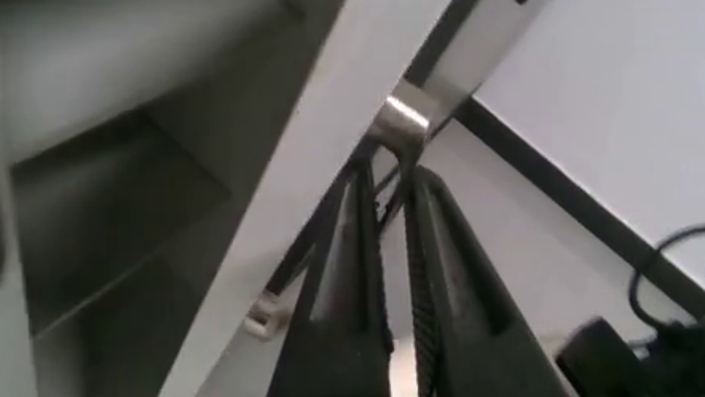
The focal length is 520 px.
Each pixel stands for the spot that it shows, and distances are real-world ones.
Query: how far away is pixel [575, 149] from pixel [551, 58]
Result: roughly 0.24m
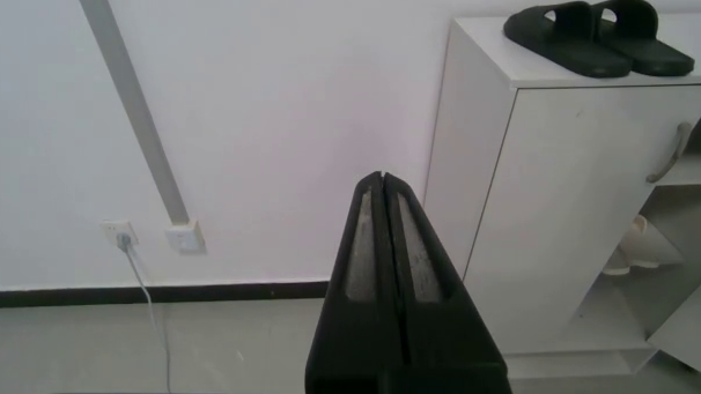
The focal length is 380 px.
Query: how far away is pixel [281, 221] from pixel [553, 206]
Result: roughly 0.62m
